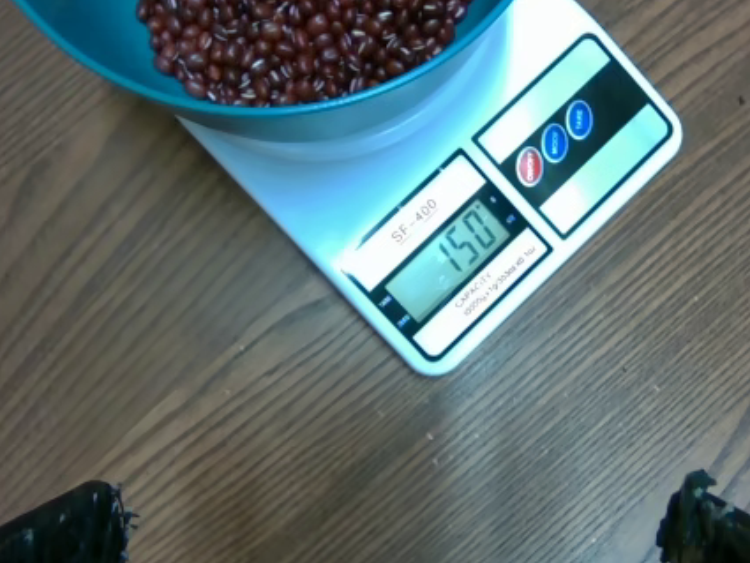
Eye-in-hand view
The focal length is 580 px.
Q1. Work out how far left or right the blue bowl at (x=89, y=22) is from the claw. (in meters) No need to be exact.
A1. 0.10 metres left

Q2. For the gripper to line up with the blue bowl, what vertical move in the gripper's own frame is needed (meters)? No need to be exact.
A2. 0.08 metres up

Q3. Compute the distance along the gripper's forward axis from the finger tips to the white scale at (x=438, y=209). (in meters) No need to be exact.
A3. 0.15 metres

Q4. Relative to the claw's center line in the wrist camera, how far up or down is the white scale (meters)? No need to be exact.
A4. 0.01 metres up

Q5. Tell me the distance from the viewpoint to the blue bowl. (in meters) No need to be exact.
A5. 0.18 metres

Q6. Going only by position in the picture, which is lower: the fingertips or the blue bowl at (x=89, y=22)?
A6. the fingertips

